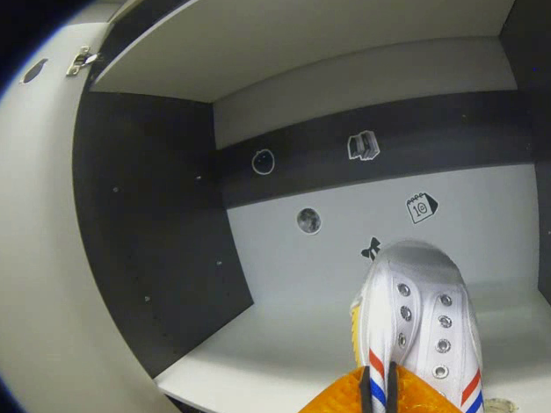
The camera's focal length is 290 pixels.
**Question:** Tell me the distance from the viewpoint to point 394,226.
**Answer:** 0.354 m, roughly.

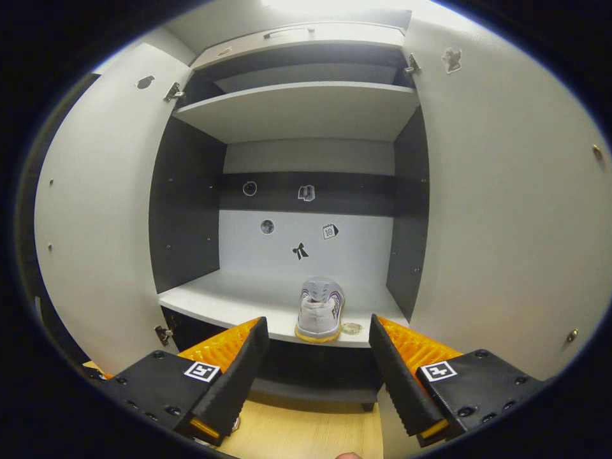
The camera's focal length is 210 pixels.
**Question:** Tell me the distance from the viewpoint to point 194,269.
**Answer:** 0.460 m, roughly.

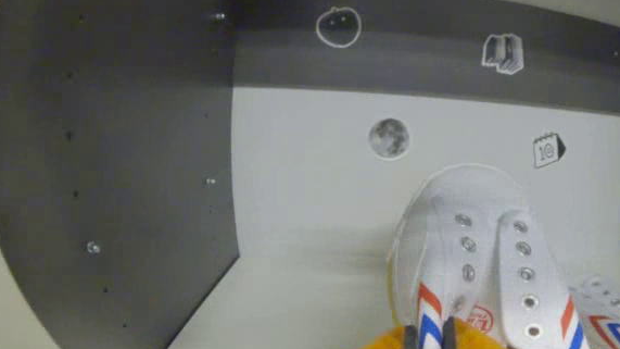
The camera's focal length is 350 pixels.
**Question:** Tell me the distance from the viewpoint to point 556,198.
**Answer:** 0.260 m, roughly.

